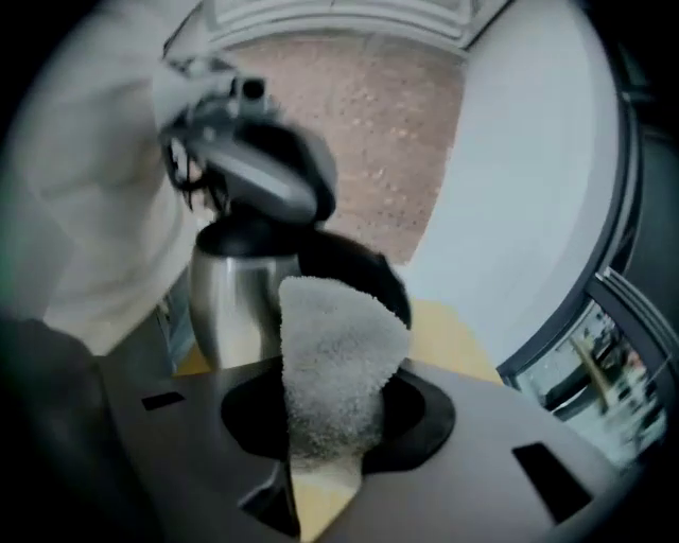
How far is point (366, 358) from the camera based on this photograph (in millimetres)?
72

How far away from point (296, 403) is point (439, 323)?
433 mm

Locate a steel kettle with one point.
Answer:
(228,310)

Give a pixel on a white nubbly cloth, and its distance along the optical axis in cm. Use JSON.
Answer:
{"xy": [340, 356], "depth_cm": 7.1}

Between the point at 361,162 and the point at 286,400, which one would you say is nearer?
the point at 286,400

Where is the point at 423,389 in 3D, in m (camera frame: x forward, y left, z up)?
(0.055, -0.035, -0.050)

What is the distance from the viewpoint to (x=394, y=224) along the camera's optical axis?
133.4 centimetres

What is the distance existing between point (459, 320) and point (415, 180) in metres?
1.126

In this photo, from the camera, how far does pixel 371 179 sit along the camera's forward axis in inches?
45.70

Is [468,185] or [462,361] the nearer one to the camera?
[462,361]

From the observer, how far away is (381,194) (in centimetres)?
121.3

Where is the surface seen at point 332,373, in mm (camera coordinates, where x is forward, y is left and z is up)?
(68, 4, -48)

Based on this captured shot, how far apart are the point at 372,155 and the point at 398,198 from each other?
398mm

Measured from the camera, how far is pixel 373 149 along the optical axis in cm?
102.9

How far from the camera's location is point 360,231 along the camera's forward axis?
1424mm

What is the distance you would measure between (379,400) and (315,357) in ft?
0.125

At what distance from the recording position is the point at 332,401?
0.063 meters

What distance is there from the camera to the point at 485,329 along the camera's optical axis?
0.509m
